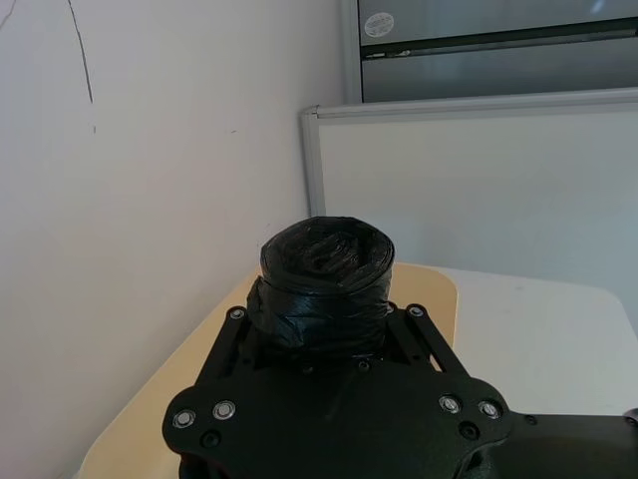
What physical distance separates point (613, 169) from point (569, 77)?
0.28m

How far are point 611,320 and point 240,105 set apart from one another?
632 millimetres

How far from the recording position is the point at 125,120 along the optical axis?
1.225 feet

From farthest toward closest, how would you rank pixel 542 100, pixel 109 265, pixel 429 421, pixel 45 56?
pixel 542 100 > pixel 109 265 > pixel 45 56 > pixel 429 421

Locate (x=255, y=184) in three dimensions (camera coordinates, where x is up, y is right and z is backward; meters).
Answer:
(0.091, -0.099, -0.626)

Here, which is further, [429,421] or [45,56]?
[45,56]

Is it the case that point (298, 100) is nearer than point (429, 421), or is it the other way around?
point (429, 421)

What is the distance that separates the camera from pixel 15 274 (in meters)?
0.29

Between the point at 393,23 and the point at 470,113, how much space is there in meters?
0.34

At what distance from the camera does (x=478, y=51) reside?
836 mm

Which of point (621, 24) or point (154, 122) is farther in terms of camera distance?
point (621, 24)

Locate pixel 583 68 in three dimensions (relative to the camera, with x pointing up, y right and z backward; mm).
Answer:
(352, 542, -792)

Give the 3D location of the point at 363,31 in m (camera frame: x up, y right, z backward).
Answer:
(0.468, 0.102, -0.872)

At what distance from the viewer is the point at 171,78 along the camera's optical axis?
0.42m

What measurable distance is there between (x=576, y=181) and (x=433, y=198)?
23.7 centimetres

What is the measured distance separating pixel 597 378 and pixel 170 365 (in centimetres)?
51.2

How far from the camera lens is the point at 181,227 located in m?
0.47

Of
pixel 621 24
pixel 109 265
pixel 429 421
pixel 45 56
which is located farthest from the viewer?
pixel 621 24

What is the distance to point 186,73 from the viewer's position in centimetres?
44.2

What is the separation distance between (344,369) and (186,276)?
408mm

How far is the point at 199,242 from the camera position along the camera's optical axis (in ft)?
1.68

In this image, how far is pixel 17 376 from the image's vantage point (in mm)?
301

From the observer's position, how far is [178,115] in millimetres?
442
